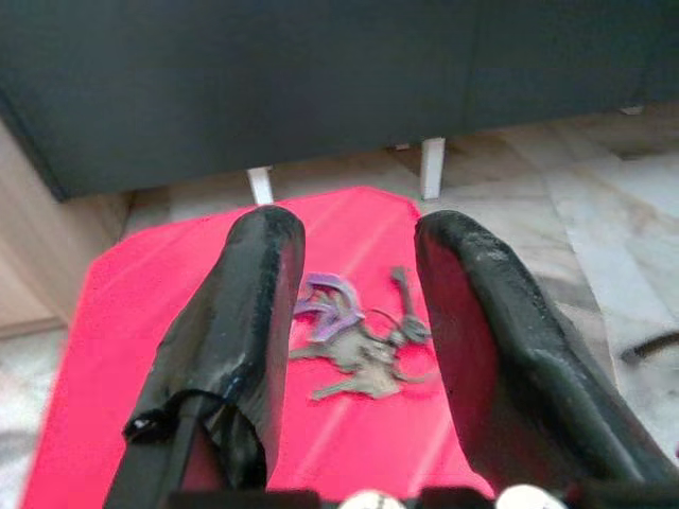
Q: Determine whether point (x=111, y=222) is located at a distance greater than 300 centimeters from the camera.
A: no
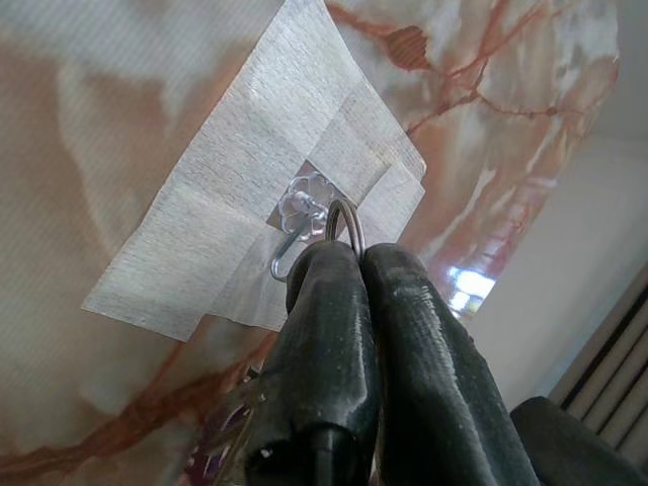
Q: Determine whether point (x=167, y=95) is located at a distance greater than 13 centimeters from the camera.
A: no
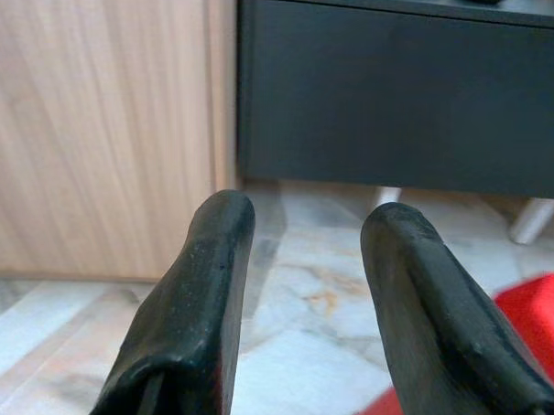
Q: Determine whether point (x=342, y=359) is located at a distance greater than 100 centimeters from the camera.
A: no
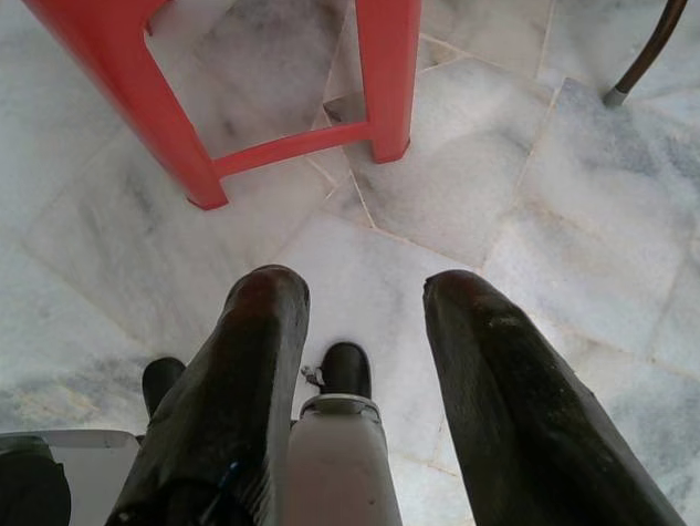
Q: Determine whether point (x=156, y=277) is located at a distance greater than 100 centimeters from the camera.
A: no
